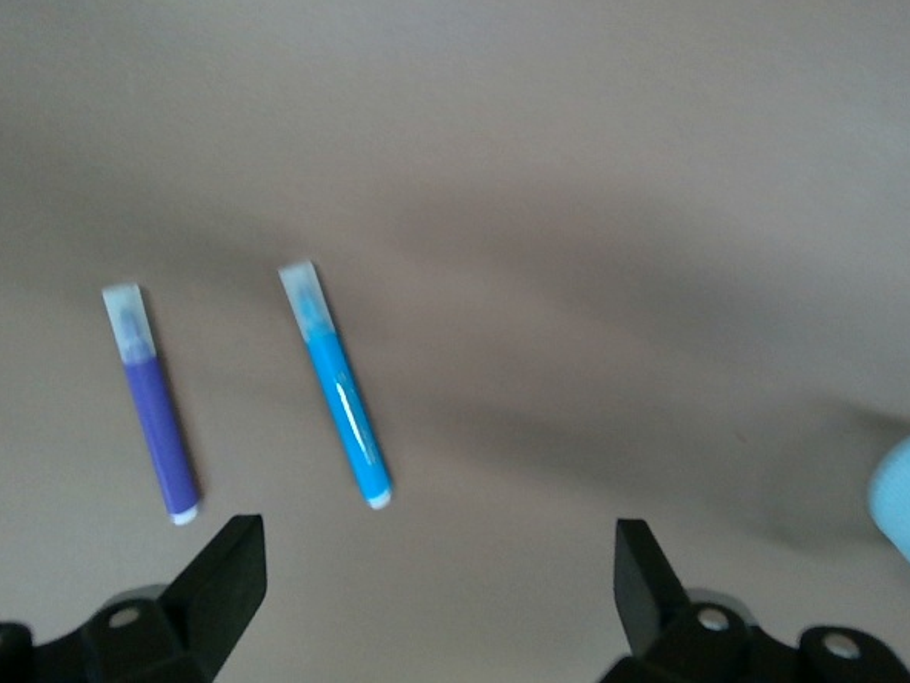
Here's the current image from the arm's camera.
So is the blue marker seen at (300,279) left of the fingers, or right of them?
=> left
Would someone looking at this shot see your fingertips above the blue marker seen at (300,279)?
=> no
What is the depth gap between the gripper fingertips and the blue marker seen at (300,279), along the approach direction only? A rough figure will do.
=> roughly 0.12 meters
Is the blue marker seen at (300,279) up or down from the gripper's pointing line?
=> up
